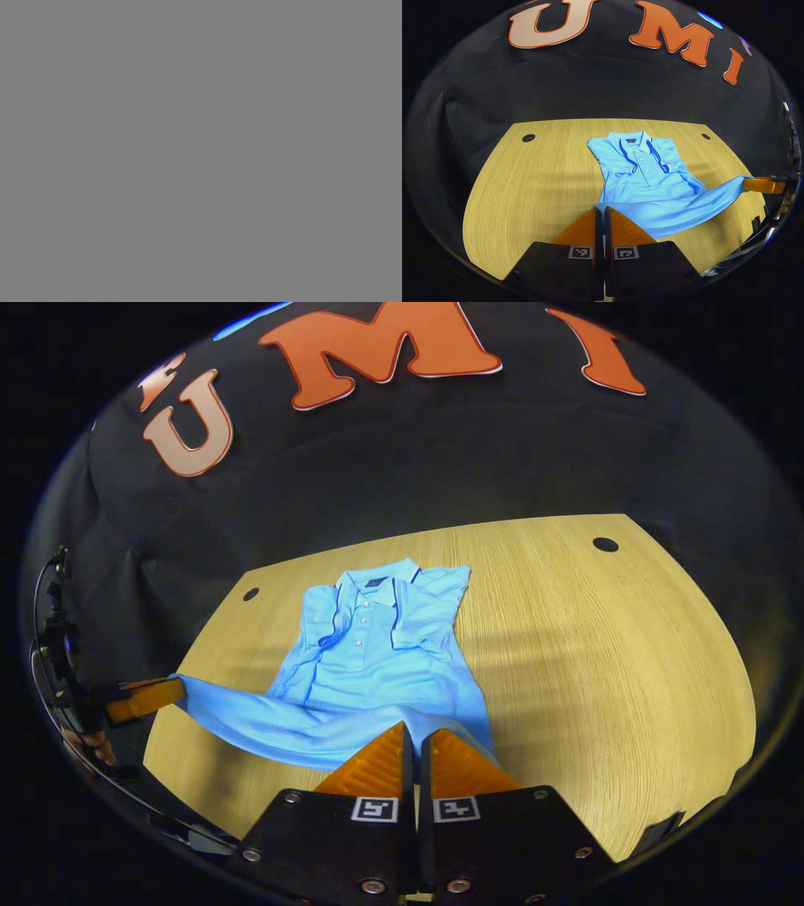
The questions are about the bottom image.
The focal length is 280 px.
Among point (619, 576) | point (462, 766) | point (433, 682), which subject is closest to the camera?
point (462, 766)

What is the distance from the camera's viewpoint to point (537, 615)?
0.324 m

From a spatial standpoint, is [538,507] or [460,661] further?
[538,507]

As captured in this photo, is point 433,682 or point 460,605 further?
point 460,605

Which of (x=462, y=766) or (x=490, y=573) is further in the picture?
(x=490, y=573)

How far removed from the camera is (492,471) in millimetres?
429

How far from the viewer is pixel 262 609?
55.1 cm

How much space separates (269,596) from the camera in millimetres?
584

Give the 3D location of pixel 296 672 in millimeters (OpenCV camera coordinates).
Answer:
(-151, 110, 350)

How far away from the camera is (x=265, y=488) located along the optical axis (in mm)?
494

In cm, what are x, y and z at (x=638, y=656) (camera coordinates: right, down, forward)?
(28.0, 6.8, 22.0)

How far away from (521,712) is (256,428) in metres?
0.666

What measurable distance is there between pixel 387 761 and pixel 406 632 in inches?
10.08

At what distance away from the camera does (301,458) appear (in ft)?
1.413

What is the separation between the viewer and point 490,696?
25.9 cm

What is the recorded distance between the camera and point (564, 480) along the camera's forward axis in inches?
16.06

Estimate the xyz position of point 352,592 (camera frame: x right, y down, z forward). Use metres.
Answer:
(-0.091, -0.023, 0.482)

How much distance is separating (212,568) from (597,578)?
3.116 ft

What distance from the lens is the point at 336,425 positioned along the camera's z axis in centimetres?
36.7

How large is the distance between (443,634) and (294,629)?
0.277 m

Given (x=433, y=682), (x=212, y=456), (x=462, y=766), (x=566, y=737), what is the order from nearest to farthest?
(x=462, y=766)
(x=566, y=737)
(x=433, y=682)
(x=212, y=456)

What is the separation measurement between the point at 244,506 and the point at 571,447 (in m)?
0.719

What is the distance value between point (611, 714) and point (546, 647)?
0.122 m
